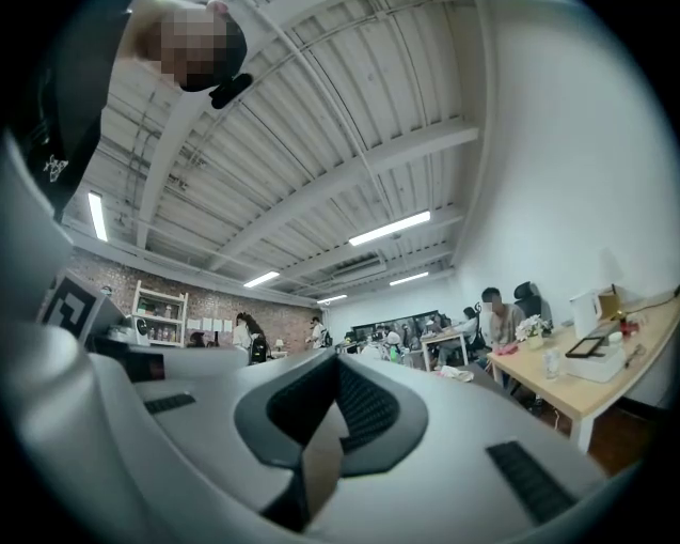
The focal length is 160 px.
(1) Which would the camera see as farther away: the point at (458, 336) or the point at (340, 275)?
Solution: the point at (340, 275)
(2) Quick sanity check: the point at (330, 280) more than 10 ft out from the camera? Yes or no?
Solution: yes
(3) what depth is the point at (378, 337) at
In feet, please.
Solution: 16.2 ft
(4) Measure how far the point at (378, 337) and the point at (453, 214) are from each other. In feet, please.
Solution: 13.3 ft
